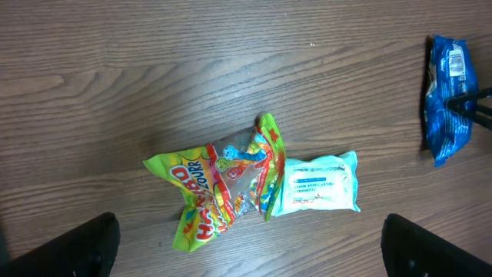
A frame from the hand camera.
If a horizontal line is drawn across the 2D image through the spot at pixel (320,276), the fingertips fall above it.
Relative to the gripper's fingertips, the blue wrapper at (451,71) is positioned 29.0cm right, 0.4cm up and 28.7cm forward.
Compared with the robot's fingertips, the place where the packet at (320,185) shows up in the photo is higher.
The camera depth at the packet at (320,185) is 33.3cm.
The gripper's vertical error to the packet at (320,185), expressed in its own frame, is 12.9cm down.
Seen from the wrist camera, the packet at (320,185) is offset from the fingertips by 9.8cm right.
